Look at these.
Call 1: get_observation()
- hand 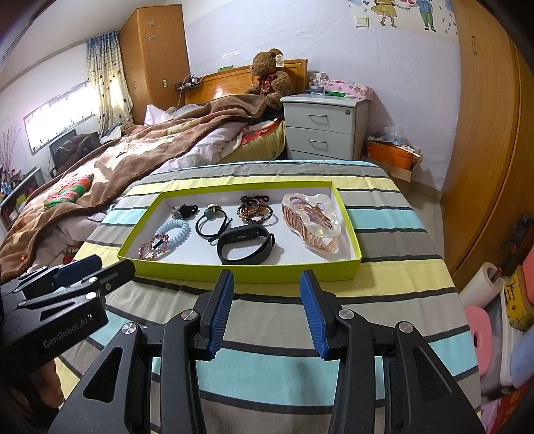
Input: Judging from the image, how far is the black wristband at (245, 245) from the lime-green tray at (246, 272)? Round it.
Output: Around 6 cm, point to point.
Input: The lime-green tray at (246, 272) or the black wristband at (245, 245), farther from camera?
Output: The black wristband, I'd say.
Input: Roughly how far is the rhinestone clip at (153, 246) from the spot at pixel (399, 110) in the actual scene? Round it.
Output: Straight line: 142 cm.
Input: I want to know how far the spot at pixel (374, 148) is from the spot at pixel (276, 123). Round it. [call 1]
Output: Just about 58 cm.
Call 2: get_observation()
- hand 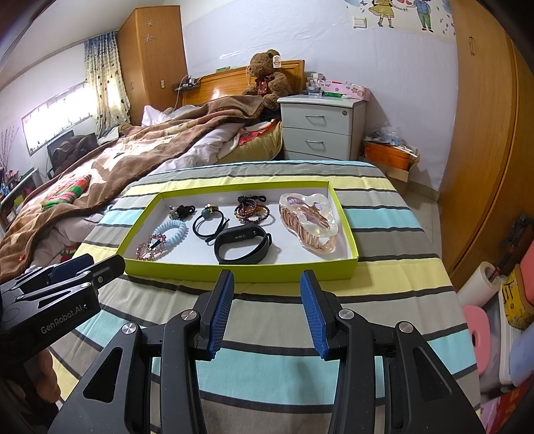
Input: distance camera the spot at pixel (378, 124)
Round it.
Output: It's roughly 107 cm from the lens.
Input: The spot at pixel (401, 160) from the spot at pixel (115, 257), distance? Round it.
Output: 127 cm or so.
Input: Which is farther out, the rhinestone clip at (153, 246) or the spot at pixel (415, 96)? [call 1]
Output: It's the spot at pixel (415, 96).
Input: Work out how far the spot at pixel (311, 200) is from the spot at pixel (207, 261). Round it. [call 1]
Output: 14 cm or so.
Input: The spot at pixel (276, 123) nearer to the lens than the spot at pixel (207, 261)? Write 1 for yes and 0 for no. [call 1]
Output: 0
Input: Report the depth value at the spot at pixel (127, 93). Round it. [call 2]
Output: Somewhere near 174 cm.
